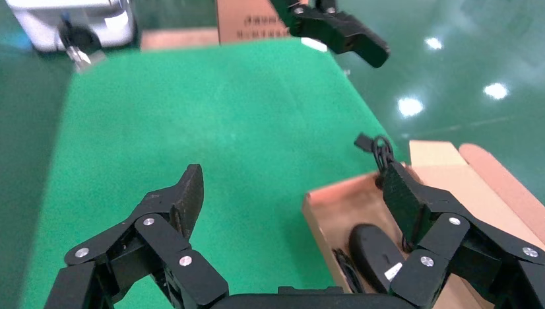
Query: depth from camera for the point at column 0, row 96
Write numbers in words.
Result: one hundred fifty-nine centimetres
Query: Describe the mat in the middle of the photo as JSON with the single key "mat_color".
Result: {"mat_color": "green"}
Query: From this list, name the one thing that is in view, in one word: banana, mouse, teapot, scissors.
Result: Mouse
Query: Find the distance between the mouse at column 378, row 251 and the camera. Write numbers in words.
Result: thirty-seven centimetres
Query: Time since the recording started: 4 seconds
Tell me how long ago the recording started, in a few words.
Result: 4 seconds ago
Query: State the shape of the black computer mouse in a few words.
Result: A rounded oval
